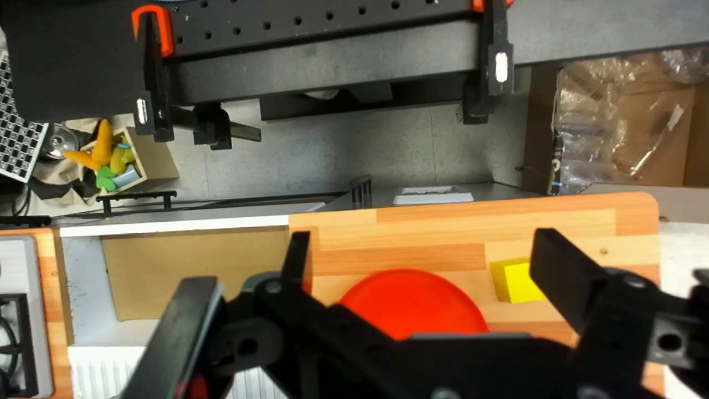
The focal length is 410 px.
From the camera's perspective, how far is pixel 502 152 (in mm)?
1063

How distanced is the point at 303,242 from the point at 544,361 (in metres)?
0.08

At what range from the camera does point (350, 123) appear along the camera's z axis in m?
1.10

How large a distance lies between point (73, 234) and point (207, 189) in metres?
0.59

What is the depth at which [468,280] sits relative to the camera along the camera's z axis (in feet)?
1.50

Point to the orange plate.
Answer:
(410, 305)

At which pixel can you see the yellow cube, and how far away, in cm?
(515, 282), 42.7 cm

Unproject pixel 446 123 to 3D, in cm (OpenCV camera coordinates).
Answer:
(24.1, -20.4, 107.1)

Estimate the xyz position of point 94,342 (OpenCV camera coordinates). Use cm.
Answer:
(-37.1, 20.1, 57.8)

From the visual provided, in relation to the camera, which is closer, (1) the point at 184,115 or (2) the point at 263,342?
(2) the point at 263,342

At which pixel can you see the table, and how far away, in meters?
(399,256), 0.468 meters

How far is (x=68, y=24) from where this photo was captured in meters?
0.37

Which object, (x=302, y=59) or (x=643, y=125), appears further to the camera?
(x=643, y=125)

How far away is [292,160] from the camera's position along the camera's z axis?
1.12 metres

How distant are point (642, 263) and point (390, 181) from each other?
2.330ft

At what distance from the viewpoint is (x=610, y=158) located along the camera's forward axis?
1135mm

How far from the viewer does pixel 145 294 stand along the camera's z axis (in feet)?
2.02

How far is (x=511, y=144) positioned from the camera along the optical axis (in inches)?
41.70

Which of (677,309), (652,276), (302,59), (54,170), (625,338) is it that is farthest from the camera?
(54,170)

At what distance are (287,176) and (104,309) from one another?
59.3cm
